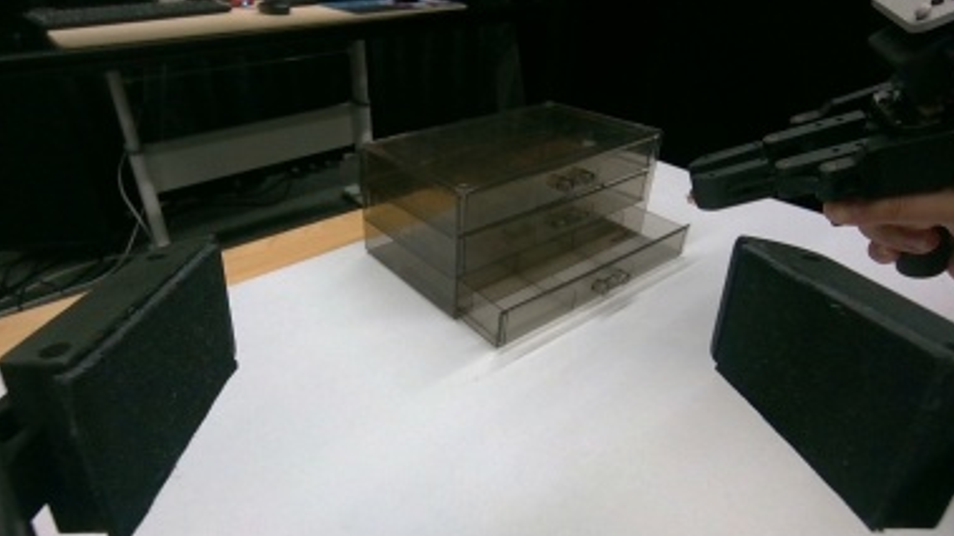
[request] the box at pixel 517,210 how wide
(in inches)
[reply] Approximately 10.1 in.
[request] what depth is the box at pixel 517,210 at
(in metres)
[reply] Somewhere near 0.412 m.
